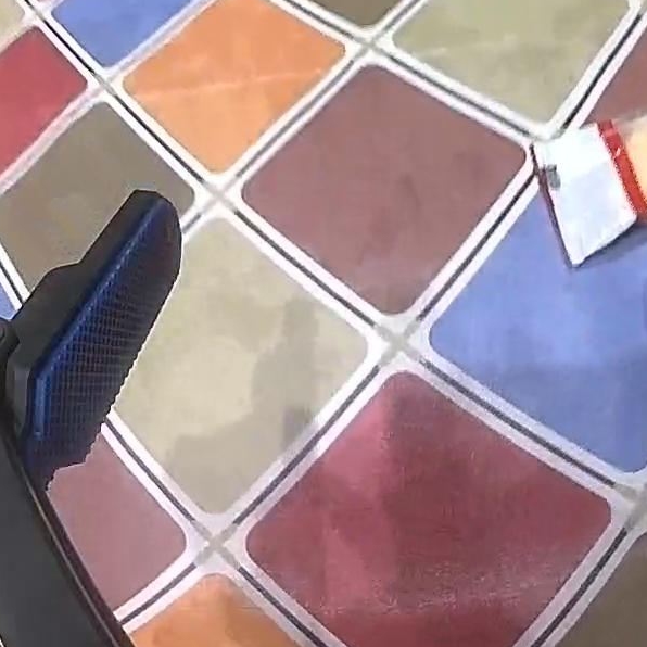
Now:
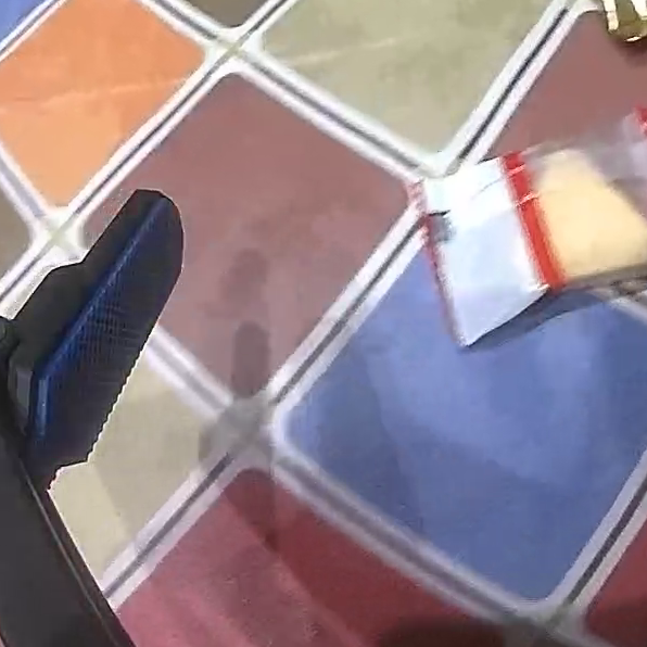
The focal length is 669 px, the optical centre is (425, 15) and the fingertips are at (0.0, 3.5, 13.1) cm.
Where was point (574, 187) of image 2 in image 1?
out of view
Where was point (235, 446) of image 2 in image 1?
[387, 354]
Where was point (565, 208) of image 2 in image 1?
out of view
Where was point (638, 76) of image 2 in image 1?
out of view
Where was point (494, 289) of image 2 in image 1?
[595, 222]
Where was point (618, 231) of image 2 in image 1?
out of view
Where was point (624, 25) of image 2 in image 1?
out of view
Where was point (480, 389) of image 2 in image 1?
[585, 300]
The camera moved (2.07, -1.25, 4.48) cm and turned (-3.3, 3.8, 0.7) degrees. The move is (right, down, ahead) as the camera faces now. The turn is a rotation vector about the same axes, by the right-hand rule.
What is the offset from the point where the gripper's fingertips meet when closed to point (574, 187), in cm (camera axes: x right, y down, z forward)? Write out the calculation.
In image 1: out of view, so can't triangulate
Estimated depth ~ 14.3 cm
Right of the camera ~ 3.3 cm
Down from the camera ~ 3.8 cm
From the fingertips = (right, down, depth) - fingertips = (3.3, 3.8, 14.3) - (0.0, 3.5, 13.1) = (3.3, 0.3, 1.2) cm
Would closing now pinch that exact spot? maybe
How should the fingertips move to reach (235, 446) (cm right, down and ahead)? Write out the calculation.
In image 1: (387, 354)
Lens distortion: too large to triangulate
Estimated depth ~ 11.7 cm
Right of the camera ~ -4.1 cm
Down from the camera ~ 9.2 cm
From the fingertips = (right, down, depth) - fingertips = (-4.1, 9.2, 11.7) - (0.0, 3.5, 13.1) = (-4.1, 5.7, -1.4) cm
Would closing now pinch that exact spot? no
